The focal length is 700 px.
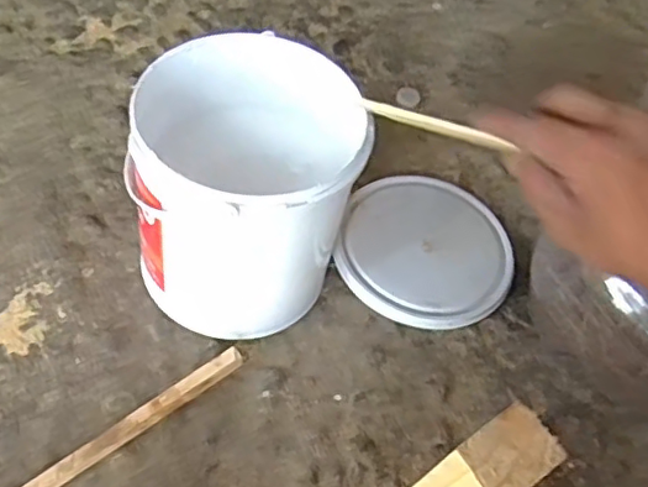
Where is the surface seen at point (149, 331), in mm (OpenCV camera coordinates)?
(-154, 78, 602)

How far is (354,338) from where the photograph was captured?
63.4 centimetres

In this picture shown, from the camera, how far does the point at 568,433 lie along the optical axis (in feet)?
2.043

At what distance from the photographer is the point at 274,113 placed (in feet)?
1.915

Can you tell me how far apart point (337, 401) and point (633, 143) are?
33.2 cm

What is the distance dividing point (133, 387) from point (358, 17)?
1.879ft

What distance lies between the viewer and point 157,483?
531 mm

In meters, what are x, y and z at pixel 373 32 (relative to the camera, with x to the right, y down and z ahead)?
(0.061, -0.266, 0.903)

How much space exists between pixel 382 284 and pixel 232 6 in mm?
437

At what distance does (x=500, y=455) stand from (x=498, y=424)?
0.017 meters

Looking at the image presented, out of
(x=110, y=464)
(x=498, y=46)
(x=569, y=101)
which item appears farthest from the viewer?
(x=498, y=46)

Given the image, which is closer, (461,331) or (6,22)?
(461,331)

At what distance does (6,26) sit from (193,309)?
0.453m

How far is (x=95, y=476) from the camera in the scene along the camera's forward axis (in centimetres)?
52.3

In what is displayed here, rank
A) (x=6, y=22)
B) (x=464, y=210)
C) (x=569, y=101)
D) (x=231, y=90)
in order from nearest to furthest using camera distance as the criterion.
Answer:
1. (x=569, y=101)
2. (x=231, y=90)
3. (x=464, y=210)
4. (x=6, y=22)

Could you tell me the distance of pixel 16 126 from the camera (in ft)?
2.334

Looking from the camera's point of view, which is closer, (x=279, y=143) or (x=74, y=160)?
(x=279, y=143)

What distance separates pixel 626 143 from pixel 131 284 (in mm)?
430

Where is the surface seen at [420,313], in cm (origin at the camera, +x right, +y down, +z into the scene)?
(8.7, 6.5, 65.2)

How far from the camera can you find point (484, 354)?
2.131ft

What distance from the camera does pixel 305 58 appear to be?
0.555 m

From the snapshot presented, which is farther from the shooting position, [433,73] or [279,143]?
[433,73]

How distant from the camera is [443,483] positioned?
0.386 m
